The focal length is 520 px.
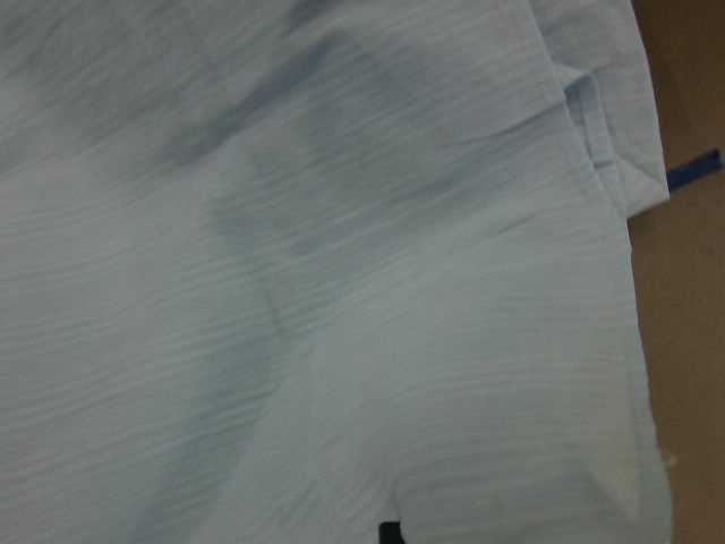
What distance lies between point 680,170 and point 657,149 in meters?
0.015

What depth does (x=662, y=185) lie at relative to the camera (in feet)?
0.799

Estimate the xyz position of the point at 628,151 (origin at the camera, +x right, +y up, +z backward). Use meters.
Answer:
(0.123, 0.055, -0.243)

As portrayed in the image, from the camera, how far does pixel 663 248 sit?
0.832 ft

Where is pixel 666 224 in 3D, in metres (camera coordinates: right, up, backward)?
(0.145, 0.022, -0.250)

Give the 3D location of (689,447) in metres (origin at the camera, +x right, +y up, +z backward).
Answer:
(0.173, -0.094, -0.277)

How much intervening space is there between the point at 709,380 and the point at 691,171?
0.109 meters

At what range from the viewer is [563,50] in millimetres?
231

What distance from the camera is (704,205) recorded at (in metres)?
0.245

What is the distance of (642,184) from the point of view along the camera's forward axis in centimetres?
24.5

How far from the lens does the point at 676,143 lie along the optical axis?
0.239 meters

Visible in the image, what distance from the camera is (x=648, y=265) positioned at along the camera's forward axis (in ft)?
0.843

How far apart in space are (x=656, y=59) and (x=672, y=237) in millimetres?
82

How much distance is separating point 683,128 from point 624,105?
0.029 m

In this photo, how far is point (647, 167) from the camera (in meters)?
0.243

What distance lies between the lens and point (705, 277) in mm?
255

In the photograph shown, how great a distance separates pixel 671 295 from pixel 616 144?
0.081 m
